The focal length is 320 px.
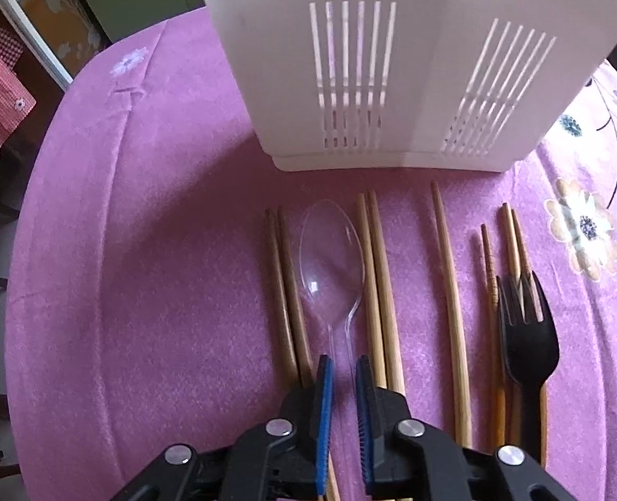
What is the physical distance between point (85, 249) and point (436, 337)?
0.668 ft

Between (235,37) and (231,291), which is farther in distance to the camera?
(231,291)

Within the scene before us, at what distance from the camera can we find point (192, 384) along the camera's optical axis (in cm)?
13.3

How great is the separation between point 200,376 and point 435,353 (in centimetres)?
10.6

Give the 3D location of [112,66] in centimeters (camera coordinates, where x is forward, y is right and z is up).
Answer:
(24.0, -20.1, 19.1)

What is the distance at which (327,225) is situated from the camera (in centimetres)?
15.0

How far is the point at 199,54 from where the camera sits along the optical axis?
0.216 metres

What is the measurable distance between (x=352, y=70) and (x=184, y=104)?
146 mm

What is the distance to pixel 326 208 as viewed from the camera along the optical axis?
153 millimetres

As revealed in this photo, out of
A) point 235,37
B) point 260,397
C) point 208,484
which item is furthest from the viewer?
point 260,397

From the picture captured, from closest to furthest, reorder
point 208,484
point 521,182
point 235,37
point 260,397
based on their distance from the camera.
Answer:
point 208,484 → point 235,37 → point 260,397 → point 521,182

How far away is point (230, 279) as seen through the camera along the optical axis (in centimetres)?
14.8

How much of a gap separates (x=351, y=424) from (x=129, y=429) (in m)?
0.114

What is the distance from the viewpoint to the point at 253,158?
16.9 cm

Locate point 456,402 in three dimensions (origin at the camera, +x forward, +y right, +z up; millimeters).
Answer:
(116, 63, -64)

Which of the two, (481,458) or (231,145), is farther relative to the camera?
(231,145)

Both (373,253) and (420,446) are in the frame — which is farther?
(373,253)

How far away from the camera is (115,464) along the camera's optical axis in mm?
122

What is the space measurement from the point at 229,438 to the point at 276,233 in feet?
0.321

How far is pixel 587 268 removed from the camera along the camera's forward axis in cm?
12.8

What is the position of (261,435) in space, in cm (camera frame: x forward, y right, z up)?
(7.2, -1.3, -4.7)

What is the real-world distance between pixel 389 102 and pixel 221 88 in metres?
0.136

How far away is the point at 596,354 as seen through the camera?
0.366 feet
